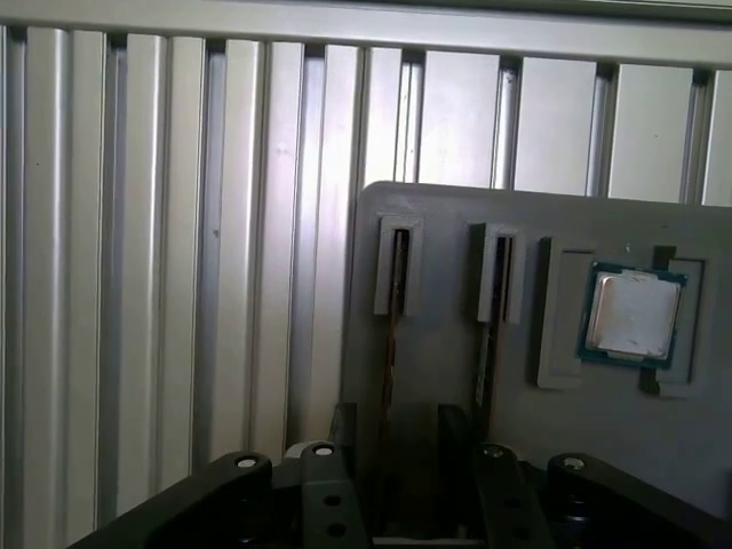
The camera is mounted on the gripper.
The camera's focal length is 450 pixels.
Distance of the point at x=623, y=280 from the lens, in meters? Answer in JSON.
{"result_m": 0.165}
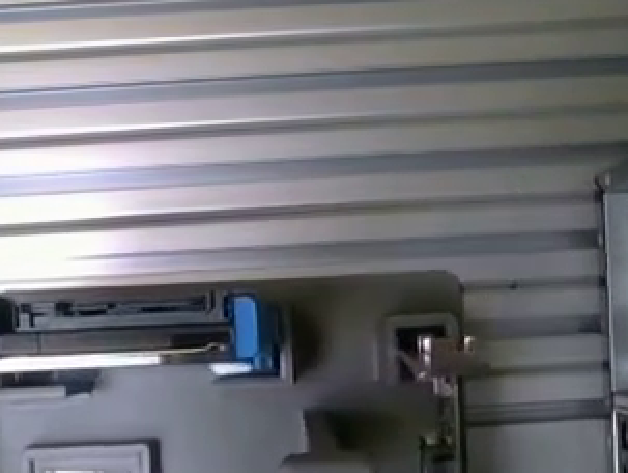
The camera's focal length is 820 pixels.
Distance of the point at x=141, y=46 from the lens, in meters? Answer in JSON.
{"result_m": 0.389}
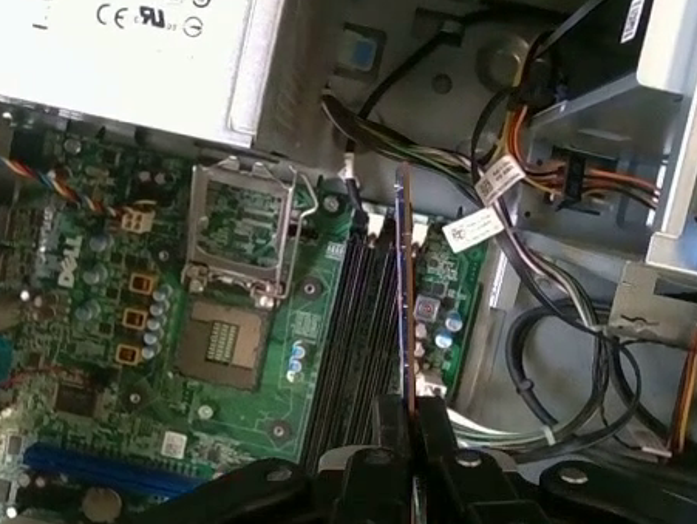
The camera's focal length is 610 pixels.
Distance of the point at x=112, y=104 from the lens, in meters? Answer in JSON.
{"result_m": 0.158}
